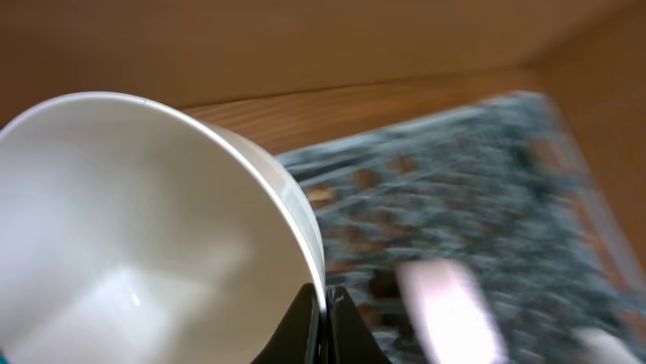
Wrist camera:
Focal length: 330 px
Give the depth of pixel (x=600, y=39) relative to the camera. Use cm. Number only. 61.9
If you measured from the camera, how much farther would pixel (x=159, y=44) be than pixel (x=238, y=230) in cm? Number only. 11.2
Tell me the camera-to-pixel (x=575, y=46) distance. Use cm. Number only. 65.0
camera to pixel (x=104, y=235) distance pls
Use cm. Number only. 13.1
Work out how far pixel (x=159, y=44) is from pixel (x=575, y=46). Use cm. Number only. 76.6
